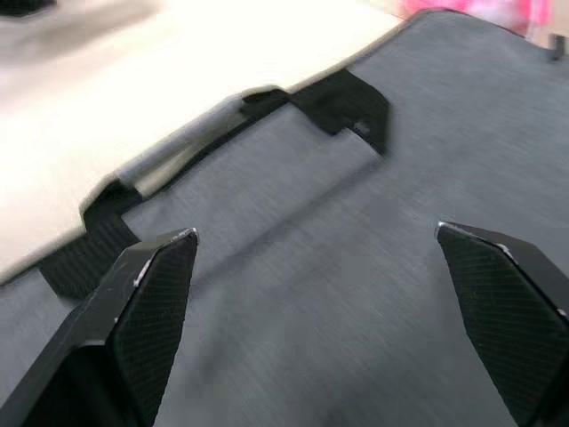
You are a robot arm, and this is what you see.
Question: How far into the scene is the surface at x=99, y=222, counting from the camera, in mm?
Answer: about 152 mm

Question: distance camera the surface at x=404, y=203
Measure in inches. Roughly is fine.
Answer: about 6 in

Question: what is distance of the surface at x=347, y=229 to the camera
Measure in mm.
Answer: about 138 mm

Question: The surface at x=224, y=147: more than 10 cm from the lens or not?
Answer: yes

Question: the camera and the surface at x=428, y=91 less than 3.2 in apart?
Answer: no

